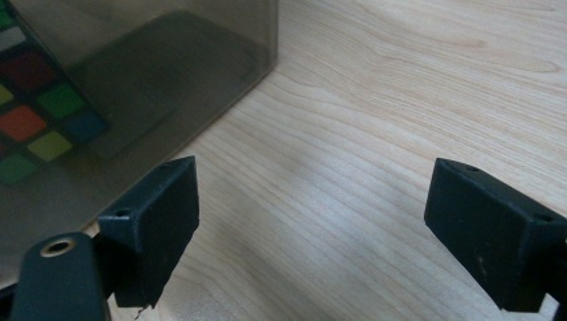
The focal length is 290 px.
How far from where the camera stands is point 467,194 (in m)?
0.078

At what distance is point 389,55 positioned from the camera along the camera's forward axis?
187 millimetres

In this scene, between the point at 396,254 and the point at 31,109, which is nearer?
the point at 31,109

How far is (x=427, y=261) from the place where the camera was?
0.116 m

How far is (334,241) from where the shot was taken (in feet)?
0.405

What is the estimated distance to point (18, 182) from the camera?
0.101m

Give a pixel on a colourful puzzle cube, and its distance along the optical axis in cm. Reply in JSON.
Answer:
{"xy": [34, 126], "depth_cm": 9.6}

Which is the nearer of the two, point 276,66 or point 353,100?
point 353,100

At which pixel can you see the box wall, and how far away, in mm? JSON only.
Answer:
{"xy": [166, 60], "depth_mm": 121}

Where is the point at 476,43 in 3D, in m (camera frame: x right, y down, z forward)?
(0.126, -0.076, 0.187)

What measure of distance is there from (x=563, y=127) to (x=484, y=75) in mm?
47

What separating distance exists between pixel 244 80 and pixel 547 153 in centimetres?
15.8

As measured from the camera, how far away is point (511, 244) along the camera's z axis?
0.064 meters

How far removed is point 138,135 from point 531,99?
19.9cm

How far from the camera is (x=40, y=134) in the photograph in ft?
0.322

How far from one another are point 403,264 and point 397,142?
6.1 centimetres

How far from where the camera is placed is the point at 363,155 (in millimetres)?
146

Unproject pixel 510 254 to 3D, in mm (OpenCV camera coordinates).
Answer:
(51, 21, 65)

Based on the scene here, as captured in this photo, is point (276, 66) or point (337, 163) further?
point (276, 66)
